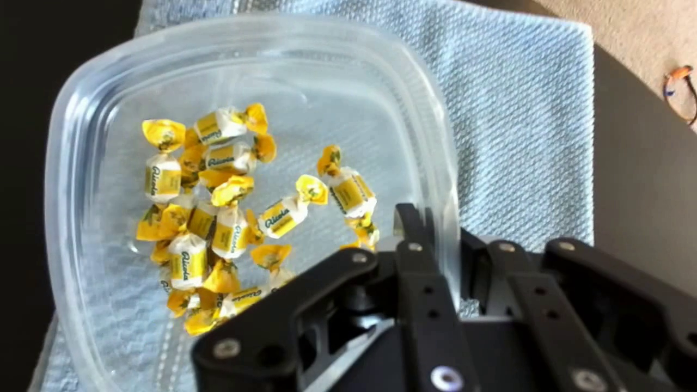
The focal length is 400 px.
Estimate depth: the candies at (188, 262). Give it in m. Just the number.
0.186
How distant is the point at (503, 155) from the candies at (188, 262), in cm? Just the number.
22.5
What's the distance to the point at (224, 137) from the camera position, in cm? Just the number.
19.2
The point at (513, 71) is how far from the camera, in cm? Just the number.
30.9
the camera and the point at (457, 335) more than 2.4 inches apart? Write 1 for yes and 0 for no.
1
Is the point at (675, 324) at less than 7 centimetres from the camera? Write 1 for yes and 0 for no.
0
